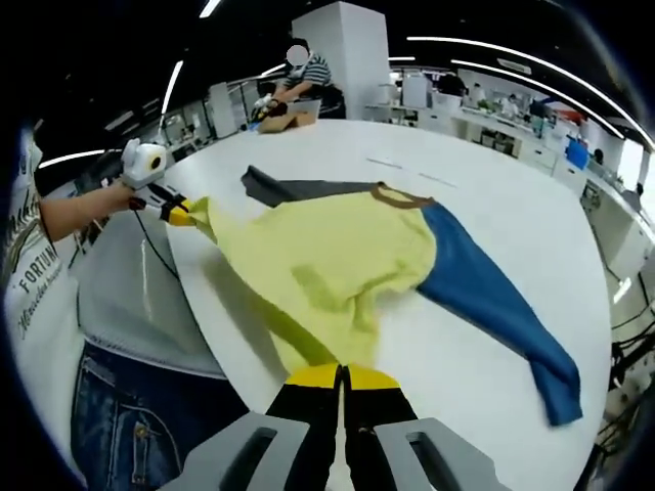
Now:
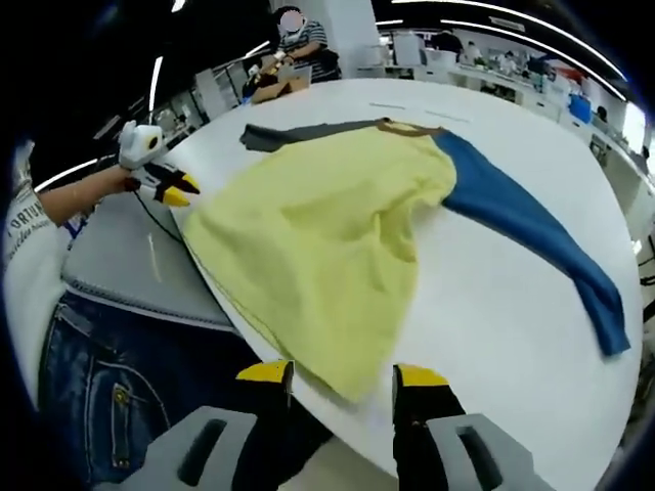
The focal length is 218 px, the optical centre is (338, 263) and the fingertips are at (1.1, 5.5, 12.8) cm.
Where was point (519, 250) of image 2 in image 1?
[482, 337]
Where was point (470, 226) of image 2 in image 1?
[439, 313]
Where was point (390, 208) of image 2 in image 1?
[365, 289]
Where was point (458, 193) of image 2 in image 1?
[434, 279]
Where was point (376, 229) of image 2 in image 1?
[350, 312]
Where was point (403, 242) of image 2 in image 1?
[372, 325]
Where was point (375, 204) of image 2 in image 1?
[353, 283]
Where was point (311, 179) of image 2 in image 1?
[302, 249]
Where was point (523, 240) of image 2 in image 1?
[487, 328]
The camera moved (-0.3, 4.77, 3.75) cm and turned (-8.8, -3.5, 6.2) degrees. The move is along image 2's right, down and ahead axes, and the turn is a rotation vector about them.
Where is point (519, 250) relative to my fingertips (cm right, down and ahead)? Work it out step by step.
Match in image 1: (482, 337)
Lens distortion: too large to triangulate
Depth by eye ≈ 16.4 cm
Right of the camera ≈ 18.3 cm
Down from the camera ≈ -1.4 cm
Offset = (right, down, depth) - fingertips = (18.3, -1.4, 16.4) - (1.1, 5.5, 12.8) = (17.2, -6.9, 3.6) cm
Between the fingers? no
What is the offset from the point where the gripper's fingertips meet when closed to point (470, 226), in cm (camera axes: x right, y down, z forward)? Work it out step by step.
Match in image 1: (439, 313)
Lens distortion: too large to triangulate
Depth by eye ≈ 19.2 cm
Right of the camera ≈ 13.5 cm
Down from the camera ≈ -3.8 cm
Offset = (right, down, depth) - fingertips = (13.5, -3.8, 19.2) - (1.1, 5.5, 12.8) = (12.4, -9.3, 6.4) cm
Between the fingers? no
